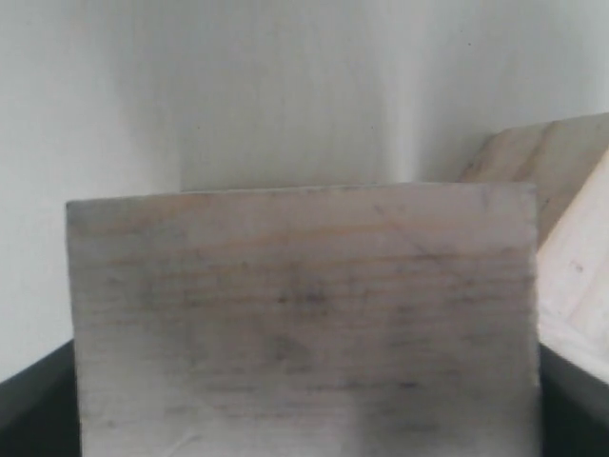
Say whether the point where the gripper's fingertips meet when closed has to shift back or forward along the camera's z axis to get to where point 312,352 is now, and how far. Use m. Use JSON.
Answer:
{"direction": "back", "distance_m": 0.049}

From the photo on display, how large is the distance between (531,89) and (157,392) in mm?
180

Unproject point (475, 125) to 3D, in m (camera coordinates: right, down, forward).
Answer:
(0.067, -0.033, 0.183)

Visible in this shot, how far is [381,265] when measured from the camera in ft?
0.234

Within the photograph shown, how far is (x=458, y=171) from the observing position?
182 mm

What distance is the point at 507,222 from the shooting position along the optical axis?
7.2 cm

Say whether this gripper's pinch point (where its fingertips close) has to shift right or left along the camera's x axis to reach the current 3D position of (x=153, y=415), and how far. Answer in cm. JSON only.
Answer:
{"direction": "left", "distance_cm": 2.2}

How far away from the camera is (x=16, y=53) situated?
0.463ft

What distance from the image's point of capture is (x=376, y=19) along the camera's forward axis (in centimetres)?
16.9

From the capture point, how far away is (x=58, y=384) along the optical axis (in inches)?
3.05

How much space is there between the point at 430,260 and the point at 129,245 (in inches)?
1.79

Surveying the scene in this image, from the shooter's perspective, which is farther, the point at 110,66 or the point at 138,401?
the point at 110,66

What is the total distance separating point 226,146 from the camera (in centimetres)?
15.8

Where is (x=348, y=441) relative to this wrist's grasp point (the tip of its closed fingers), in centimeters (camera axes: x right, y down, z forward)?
(0.7, 0.3, -4.8)

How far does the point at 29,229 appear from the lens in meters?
0.144

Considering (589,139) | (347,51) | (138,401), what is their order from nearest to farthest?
(138,401)
(589,139)
(347,51)

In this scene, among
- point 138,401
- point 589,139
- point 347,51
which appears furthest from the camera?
point 347,51

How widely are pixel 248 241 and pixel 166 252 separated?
0.49 inches

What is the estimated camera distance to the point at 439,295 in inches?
2.83

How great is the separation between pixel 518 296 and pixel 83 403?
2.65 inches

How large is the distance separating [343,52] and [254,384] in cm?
12.8

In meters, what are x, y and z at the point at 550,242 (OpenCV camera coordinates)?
(0.064, 0.008, 0.123)

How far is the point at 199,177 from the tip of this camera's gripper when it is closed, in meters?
0.066

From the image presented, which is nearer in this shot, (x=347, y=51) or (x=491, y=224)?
(x=491, y=224)

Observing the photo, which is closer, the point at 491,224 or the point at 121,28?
the point at 491,224

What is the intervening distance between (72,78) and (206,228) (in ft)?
0.335

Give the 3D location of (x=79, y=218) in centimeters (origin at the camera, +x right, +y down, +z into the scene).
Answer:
(-3.3, 0.1, 7.1)
